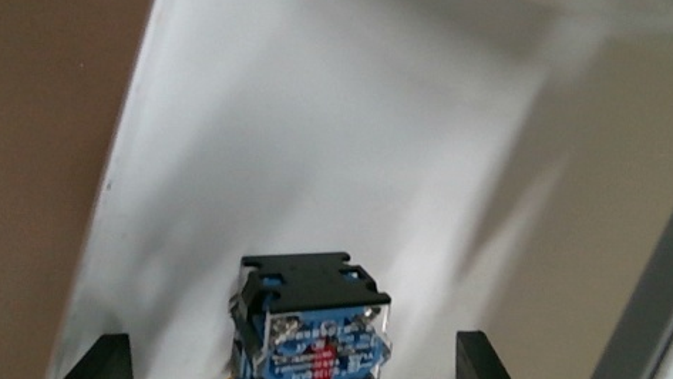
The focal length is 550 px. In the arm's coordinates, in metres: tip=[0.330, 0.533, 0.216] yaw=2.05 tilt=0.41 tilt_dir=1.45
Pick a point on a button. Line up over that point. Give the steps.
Button: pixel (310, 351)
Going straight down, the gripper lands at: (294, 342)
Error right in the picture ≈ -0.003 m
Error up in the picture ≈ 0.016 m
Picture right, in the arm's axes = (cos(yaw), sin(yaw)) = (cos(2.05), sin(2.05)) = (-0.461, 0.887)
Picture up, in the arm's axes = (-sin(yaw), cos(yaw)) = (-0.887, -0.461)
Move = error right × picture right + error up × picture up = -0.003 × (-0.461, 0.887) + 0.016 × (-0.887, -0.461) = (-0.013, -0.010) m
New position = tip + move = (0.330, 0.533) + (-0.013, -0.010) = (0.317, 0.523) m
Length of the move = √((-0.013)² + (-0.010)²) = 0.016 m
Lined up before the move (within 0.02 m)? 0.016 < 0.02, so yes
